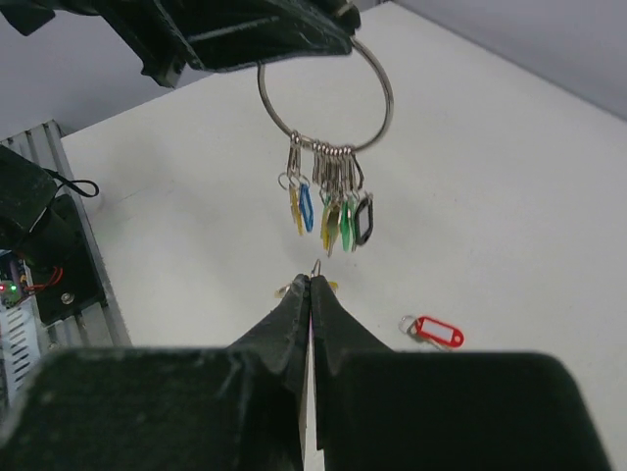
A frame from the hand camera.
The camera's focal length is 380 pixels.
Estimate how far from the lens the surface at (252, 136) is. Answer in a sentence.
Its depth is about 59 cm.

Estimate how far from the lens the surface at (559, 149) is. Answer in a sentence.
Its depth is about 52 cm.

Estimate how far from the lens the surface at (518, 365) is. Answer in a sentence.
Its depth is about 3 cm.

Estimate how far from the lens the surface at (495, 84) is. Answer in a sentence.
Its depth is about 61 cm.

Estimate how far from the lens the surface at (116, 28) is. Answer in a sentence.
Its depth is about 18 cm.

